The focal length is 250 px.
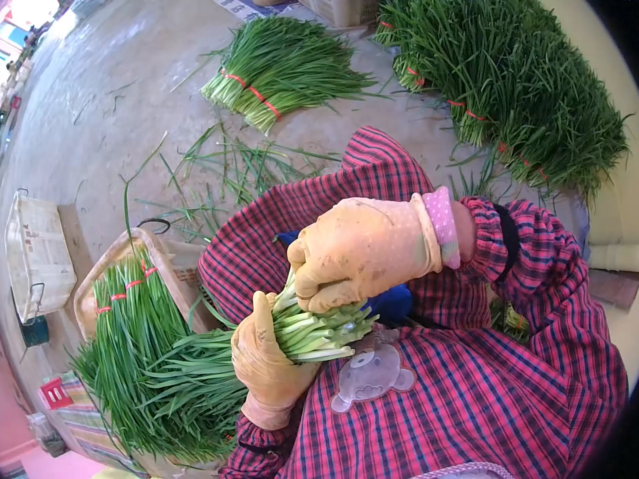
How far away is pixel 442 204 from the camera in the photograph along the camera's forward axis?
0.543 feet

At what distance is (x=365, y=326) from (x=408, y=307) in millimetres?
111

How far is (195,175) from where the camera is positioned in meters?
0.80

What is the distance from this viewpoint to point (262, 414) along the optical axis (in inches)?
9.70

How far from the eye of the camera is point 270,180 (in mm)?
768

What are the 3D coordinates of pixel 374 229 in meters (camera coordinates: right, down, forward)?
(0.040, -0.007, 0.174)

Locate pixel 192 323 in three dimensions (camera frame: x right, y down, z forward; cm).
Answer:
(-24.8, 16.9, 42.0)

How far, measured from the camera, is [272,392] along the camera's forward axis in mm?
233

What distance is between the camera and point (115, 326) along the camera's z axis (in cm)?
41.3

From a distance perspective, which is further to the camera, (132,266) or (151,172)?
(151,172)

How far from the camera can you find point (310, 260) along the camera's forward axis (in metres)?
0.19

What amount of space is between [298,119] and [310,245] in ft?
2.38

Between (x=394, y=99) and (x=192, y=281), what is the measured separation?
0.85m

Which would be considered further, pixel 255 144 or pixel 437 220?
pixel 255 144

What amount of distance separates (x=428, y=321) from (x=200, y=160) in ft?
2.84

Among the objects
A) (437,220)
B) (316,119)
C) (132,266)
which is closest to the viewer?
(437,220)

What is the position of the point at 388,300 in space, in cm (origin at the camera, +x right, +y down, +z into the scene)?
(9.3, 8.1, 31.3)

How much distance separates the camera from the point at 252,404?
0.834ft

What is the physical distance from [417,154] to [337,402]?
756mm

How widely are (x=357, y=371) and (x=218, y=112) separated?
37.33 inches

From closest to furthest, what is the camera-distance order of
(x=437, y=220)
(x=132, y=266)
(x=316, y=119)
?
1. (x=437, y=220)
2. (x=132, y=266)
3. (x=316, y=119)

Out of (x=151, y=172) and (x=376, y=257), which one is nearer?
(x=376, y=257)

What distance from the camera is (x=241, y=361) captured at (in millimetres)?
242
